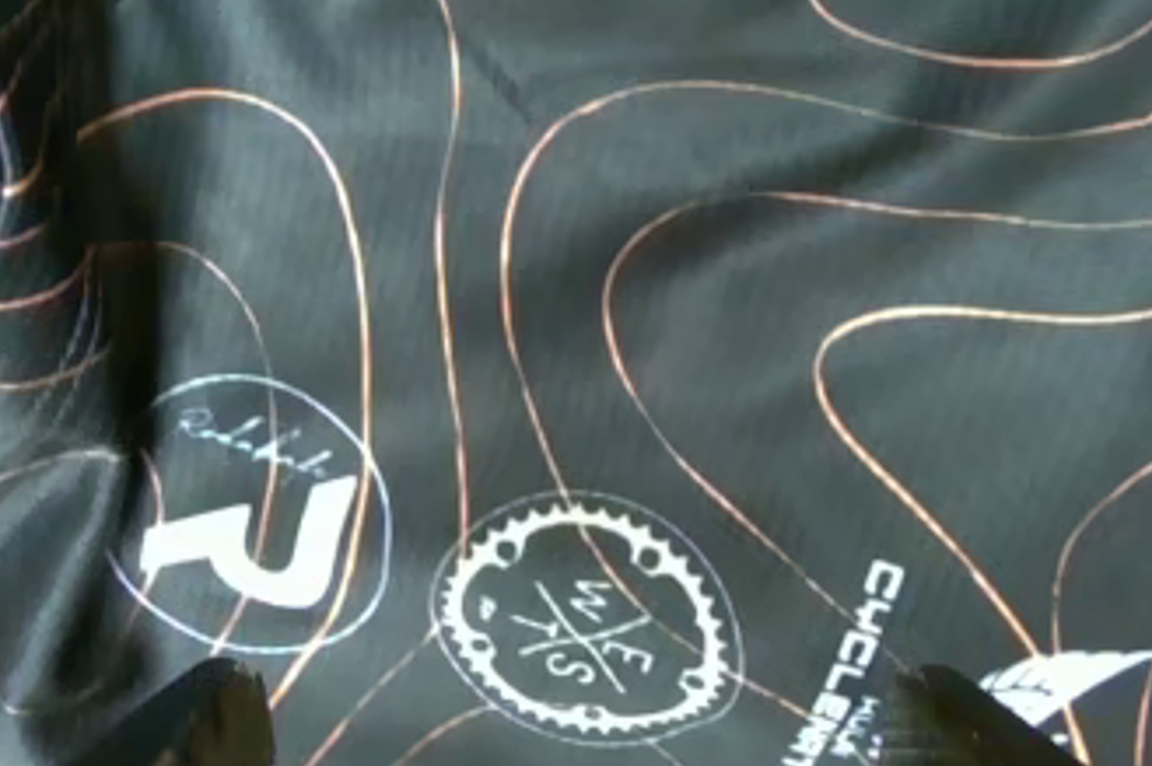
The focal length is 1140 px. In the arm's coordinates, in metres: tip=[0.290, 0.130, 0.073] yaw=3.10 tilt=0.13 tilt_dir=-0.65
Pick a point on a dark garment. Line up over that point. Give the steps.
Dark garment: pixel (561, 208)
Going straight down, the gripper lands at: (621, 405)
Gap right in the image: about -0.008 m
Gap up in the image: about 0.026 m
Image right, in the arm's axes = (cos(yaw), sin(yaw)) = (cos(3.10), sin(3.10)) = (-0.999, 0.042)
Image up, in the arm's axes = (-sin(yaw), cos(yaw)) = (-0.042, -0.999)
Move = gap right * image right + gap up * image up = -0.008 * (-0.999, 0.042) + 0.026 * (-0.042, -0.999) = (0.007, -0.026) m
Target = tip + move = (0.290, 0.130) + (0.007, -0.026) = (0.297, 0.104) m
Distance to move = sqrt(0.007^2 + (-0.026)^2) = 0.027 m
Lined up before moving (within 0.02 m)? 0.027 >= 0.02, so no
